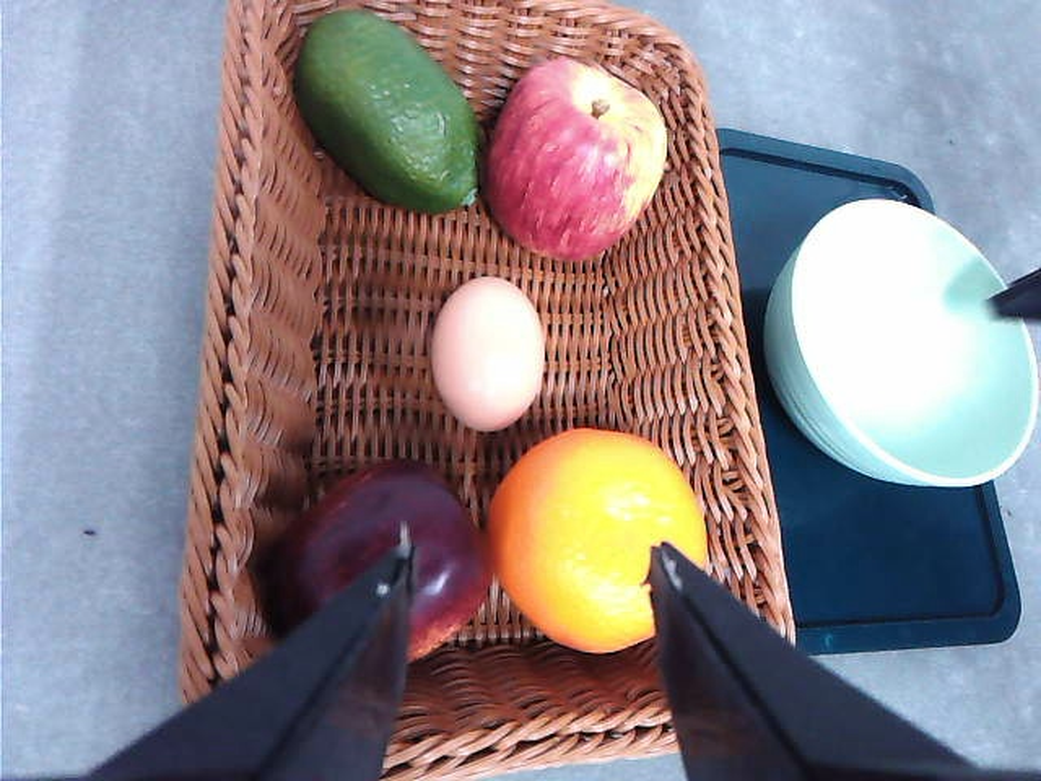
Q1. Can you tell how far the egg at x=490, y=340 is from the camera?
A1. 0.271 meters

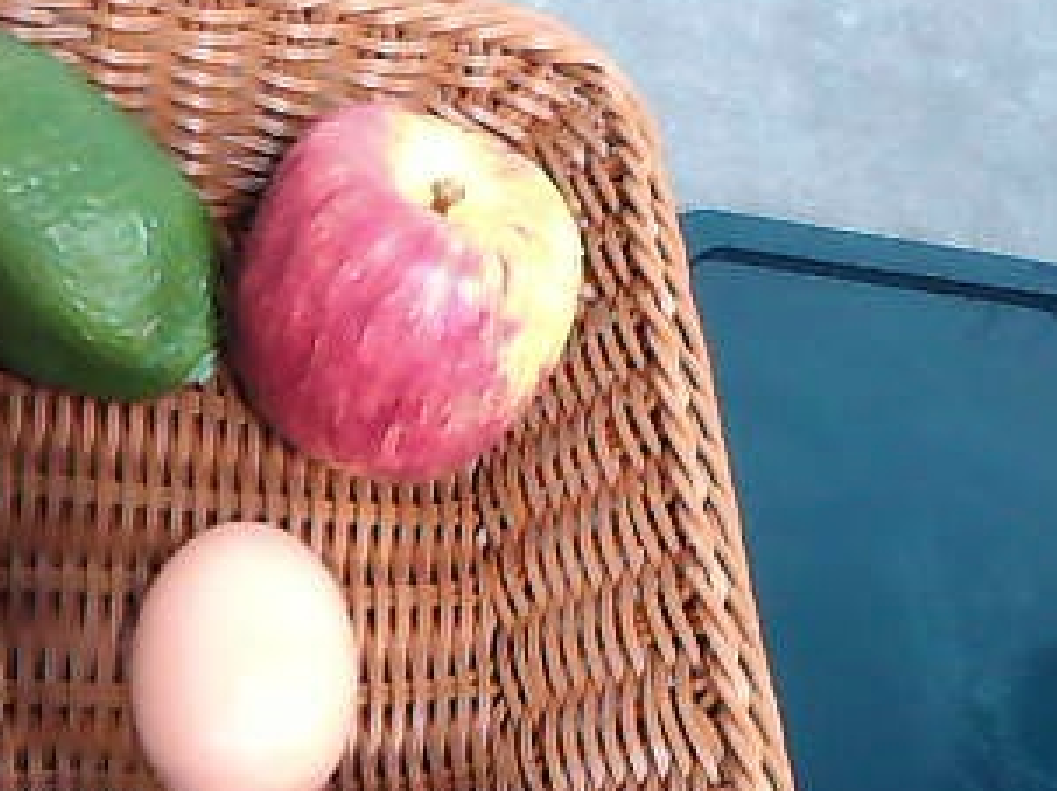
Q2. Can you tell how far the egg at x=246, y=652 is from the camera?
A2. 0.292 meters

